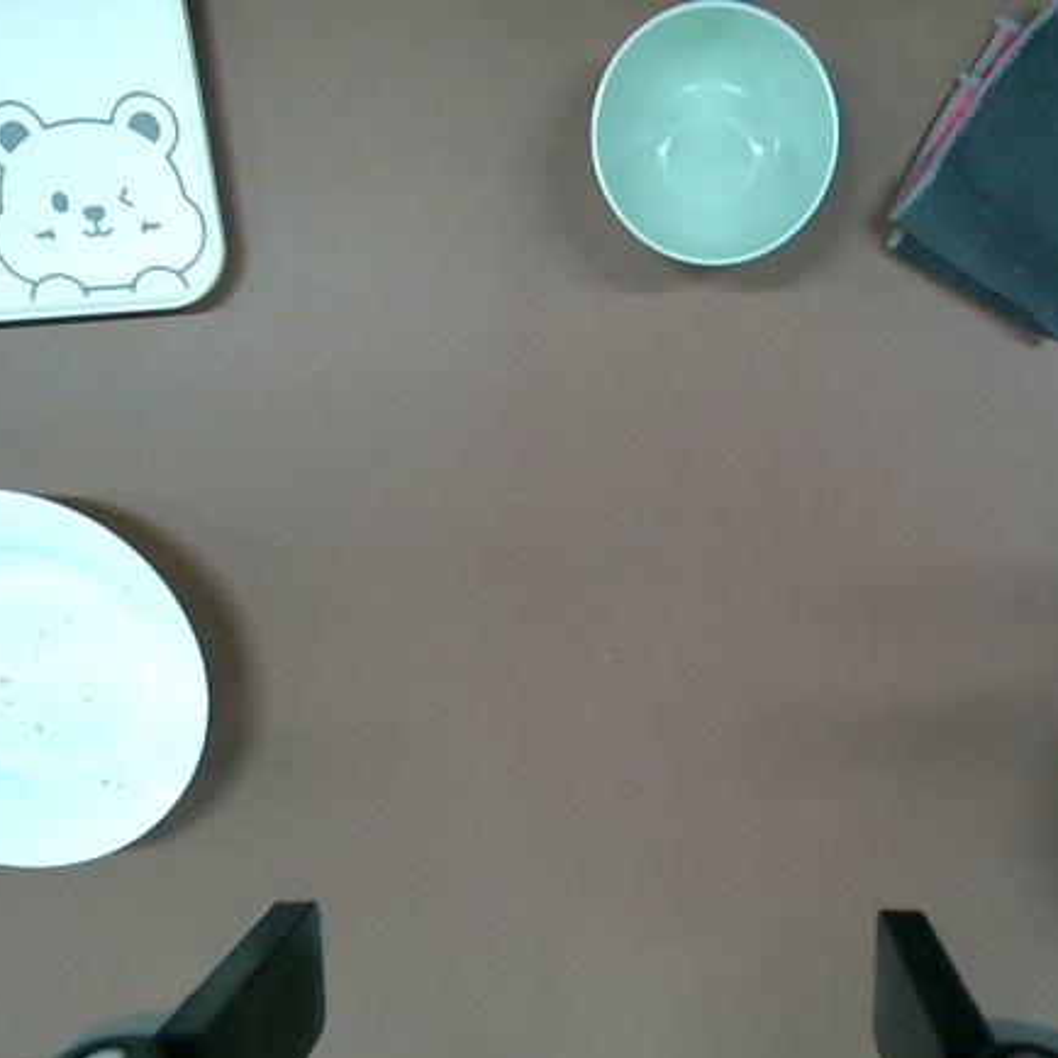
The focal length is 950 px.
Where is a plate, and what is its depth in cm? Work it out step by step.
Position in the image: (42, 656)
Edges: (46, 500), (46, 864)
Span in the image = 864 - 500 = 364 px
Real span ≈ 21.8 cm
Depth = focal length × real span / span in the image = 950 × 21.8 / 364 = 56.9 cm
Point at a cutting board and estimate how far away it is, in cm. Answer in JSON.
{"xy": [47, 164], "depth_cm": 50.3}
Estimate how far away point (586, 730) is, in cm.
57.5
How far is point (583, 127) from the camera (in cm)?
50.5
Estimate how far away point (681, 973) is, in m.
0.611
